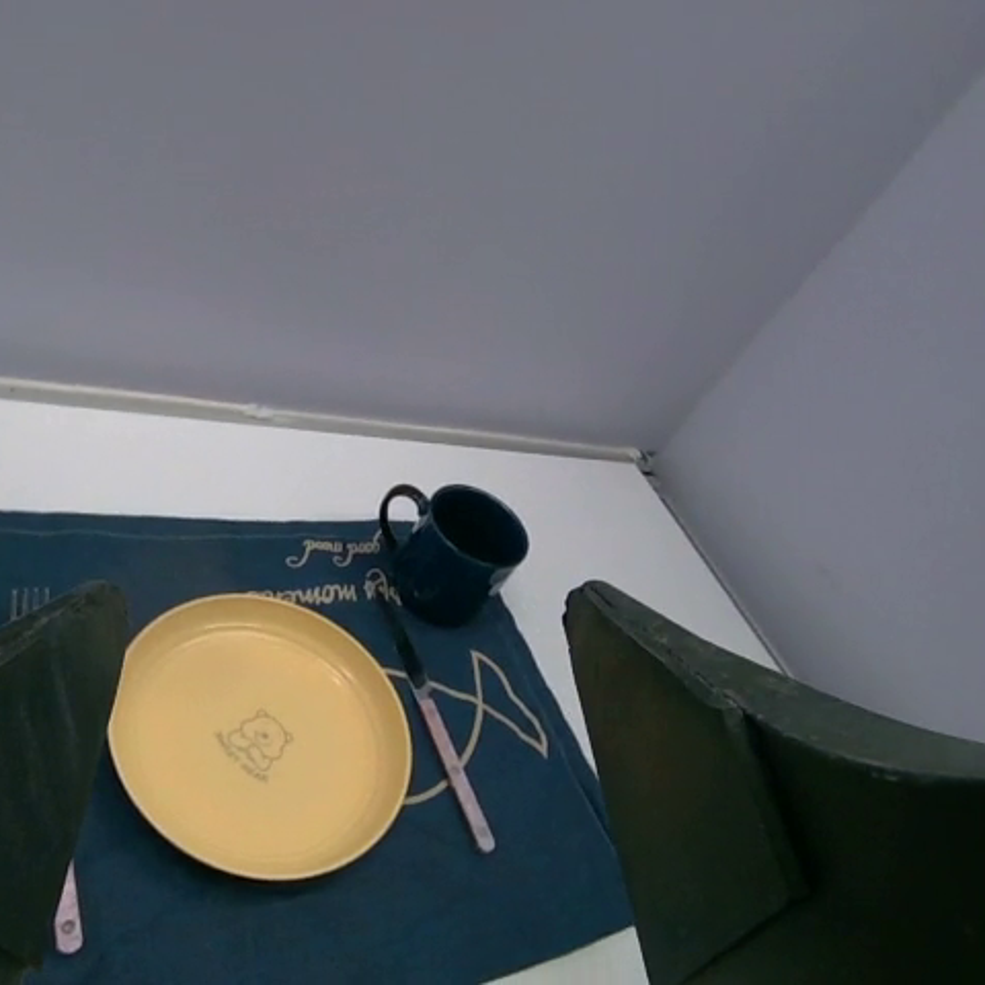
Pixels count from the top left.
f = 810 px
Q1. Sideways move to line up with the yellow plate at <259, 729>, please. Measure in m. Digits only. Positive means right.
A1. -0.070

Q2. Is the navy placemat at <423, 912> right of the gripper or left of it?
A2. right

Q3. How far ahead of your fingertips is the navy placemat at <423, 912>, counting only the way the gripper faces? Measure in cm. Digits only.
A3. 3.2

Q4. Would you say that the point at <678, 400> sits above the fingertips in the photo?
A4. yes

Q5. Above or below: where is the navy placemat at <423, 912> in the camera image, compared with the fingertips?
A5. below

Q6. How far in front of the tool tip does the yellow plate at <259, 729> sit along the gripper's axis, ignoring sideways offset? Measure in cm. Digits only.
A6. 13.4

